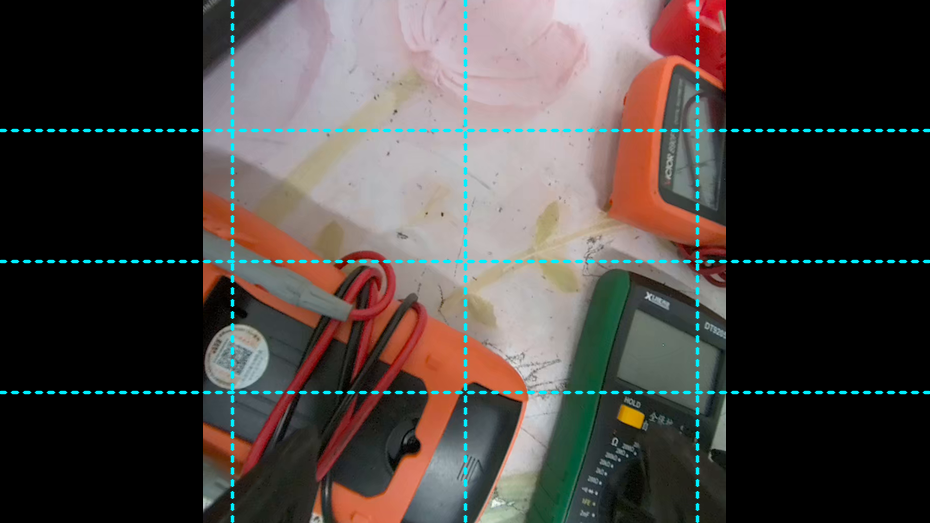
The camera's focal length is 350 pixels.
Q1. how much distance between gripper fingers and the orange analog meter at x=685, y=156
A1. 6 in.

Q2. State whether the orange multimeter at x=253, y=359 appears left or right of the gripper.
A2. Left.

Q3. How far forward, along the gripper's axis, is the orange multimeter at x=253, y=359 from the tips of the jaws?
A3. 1 in.

